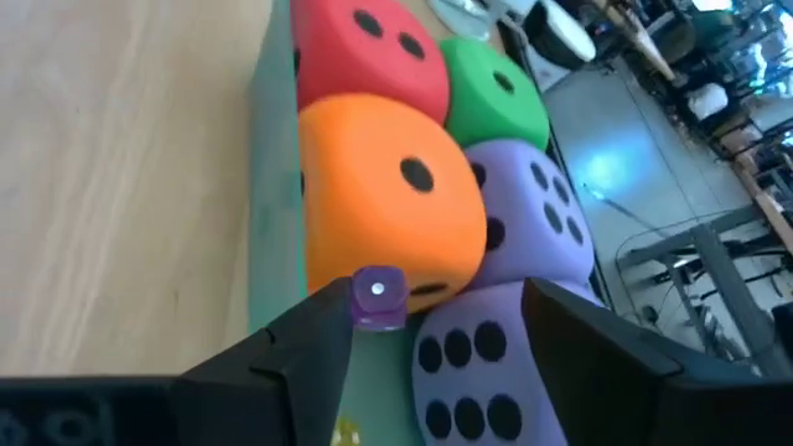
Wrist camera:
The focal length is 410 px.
- Tell me how to nudge the arm so it's aiming right at the orange die at pixel 390,186. I need it in centimetres.
- 1.4 cm to the left and 1.6 cm up
- Where is the tiny purple die at pixel 377,299 left-right relative to the gripper fingers, and how far (centimetres)?
- 1.6 cm to the left
- how far do I still have to push forward to be even with the orange die at pixel 390,186
I need it in centimetres.
- approx. 5.3 cm
- What distance is the tiny purple die at pixel 377,299 from the camera at (centimetres)?
- approx. 10.3 cm
